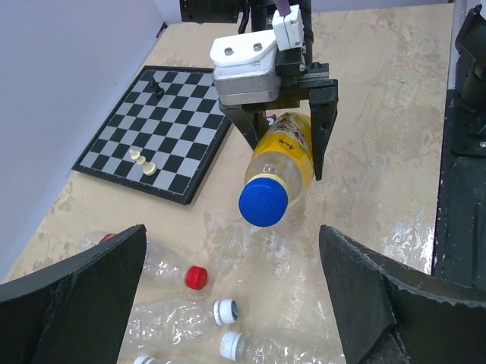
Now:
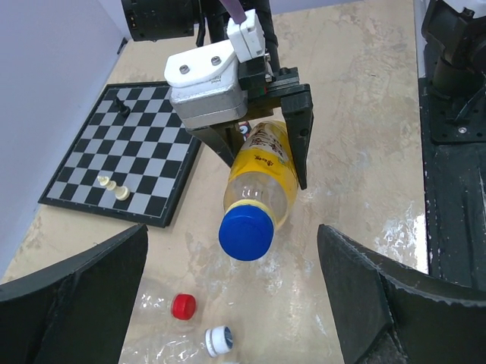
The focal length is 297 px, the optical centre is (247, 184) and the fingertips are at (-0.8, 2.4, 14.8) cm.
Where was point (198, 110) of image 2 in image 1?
[236, 89]
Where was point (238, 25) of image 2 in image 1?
[283, 17]
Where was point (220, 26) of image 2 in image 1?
[263, 17]
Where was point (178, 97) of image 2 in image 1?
[220, 75]
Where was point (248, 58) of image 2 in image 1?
[287, 48]
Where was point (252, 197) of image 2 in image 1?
[272, 173]
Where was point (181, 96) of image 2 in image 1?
[222, 74]
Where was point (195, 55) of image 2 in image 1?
[239, 40]
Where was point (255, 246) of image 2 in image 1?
[270, 213]
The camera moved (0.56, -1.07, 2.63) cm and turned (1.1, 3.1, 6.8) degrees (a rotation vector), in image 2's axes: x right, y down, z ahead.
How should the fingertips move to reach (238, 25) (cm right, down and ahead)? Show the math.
Same point in image 1: (283, 17)
Lens distortion: small
Corrected for the turn = (283, 17) rotated by (-1.1, -3.1, -6.8) degrees = (247, 23)
Disparity in x = 247 - 238 = 9 px, too small to triangulate
Depth by eye ≈ 14.7 cm
Right of the camera = (x - centre x) · depth / focal length = (238 - 247) · 14.7 / 297 = -0.4 cm
Down from the camera = (y - centre y) · depth / focal length = (25 - 184) · 14.7 / 297 = -7.9 cm
Offset = (right, down, depth) - fingertips = (-0.4, -7.9, 14.7) - (-0.8, 2.4, 14.8) = (0.4, -10.3, -0.1) cm
Between the fingers? no
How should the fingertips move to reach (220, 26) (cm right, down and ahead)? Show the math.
Same point in image 1: (263, 17)
Lens distortion: small
Corrected for the turn = (263, 17) rotated by (-1.1, -3.1, -6.8) degrees = (228, 25)
Disparity in x = 228 - 220 = 8 px, too small to triangulate
Depth by eye ≈ 23.4 cm
Right of the camera = (x - centre x) · depth / focal length = (220 - 247) · 23.4 / 297 = -2.1 cm
Down from the camera = (y - centre y) · depth / focal length = (26 - 184) · 23.4 / 297 = -12.4 cm
Offset = (right, down, depth) - fingertips = (-2.1, -12.4, 23.4) - (-0.8, 2.4, 14.8) = (-1.3, -14.8, 8.6) cm
Between the fingers? no
